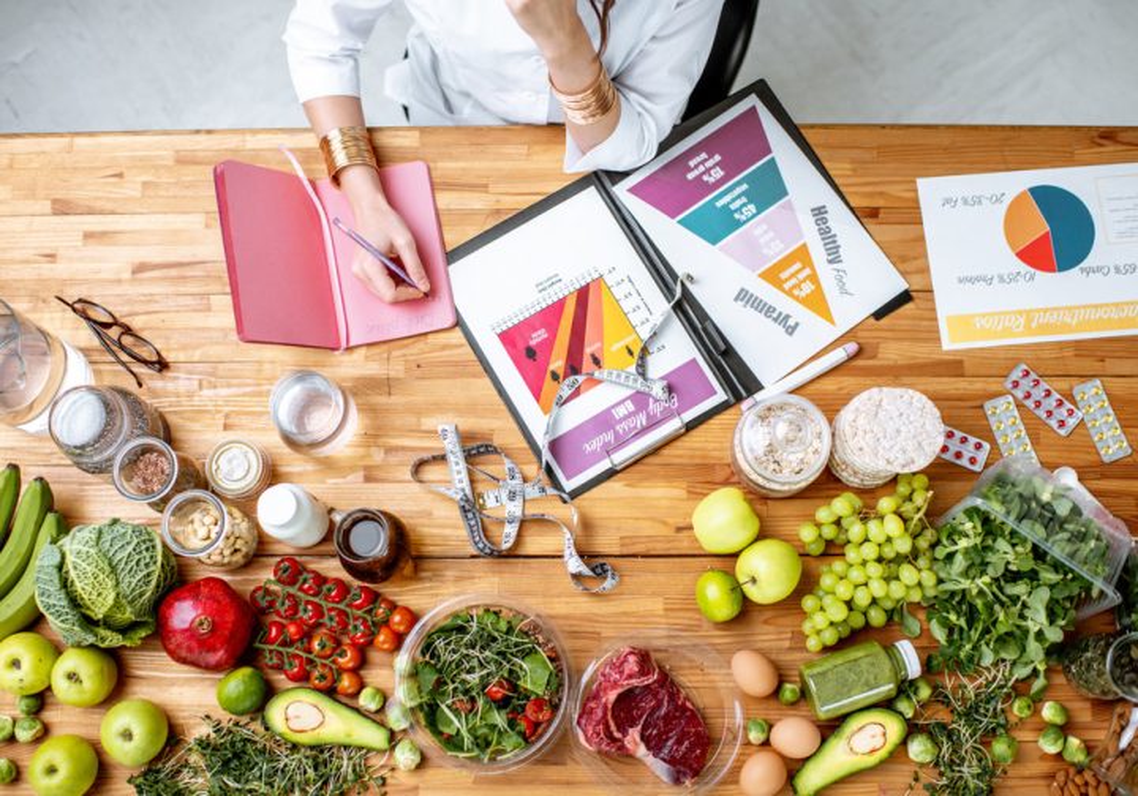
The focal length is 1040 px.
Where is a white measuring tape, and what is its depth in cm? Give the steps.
Pixel: (535, 488)
Edge pixels: (471, 545), (689, 277)
Size in pixels = sqrt((689 - 471)^2 + (545 - 277)^2) = 345 px
Real size ≈ 39.8 cm
Depth = focal length * real size / size in pixels = 1040 * 39.8 / 345 = 120.0 cm
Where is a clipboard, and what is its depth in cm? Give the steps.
Pixel: (637, 267)
Edge pixels: (489, 375), (843, 198)
Size in pixels = sqrt((843 - 489)^2 + (375 - 198)^2) = 396 px
Real size ≈ 47.7 cm
Depth = focal length * real size / size in pixels = 1040 * 47.7 / 396 = 125.3 cm
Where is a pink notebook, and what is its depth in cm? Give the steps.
Pixel: (321, 256)
Edge pixels: (223, 228), (451, 297)
Size in pixels = sqrt((451 - 223)^2 + (297 - 228)^2) = 238 px
Real size ≈ 28.3 cm
Depth = focal length * real size / size in pixels = 1040 * 28.3 / 238 = 123.7 cm
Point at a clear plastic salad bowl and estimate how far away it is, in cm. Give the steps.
Pixel: (413, 686)
Edge pixels: (421, 619), (547, 749)
Size in pixels = sqrt((547 - 421)^2 + (749 - 619)^2) = 181 px
Real size ≈ 19.7 cm
Depth = focal length * real size / size in pixels = 1040 * 19.7 / 181 = 113.2 cm
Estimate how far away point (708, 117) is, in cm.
129.1
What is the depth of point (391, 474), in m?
1.21
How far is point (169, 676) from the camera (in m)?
1.16
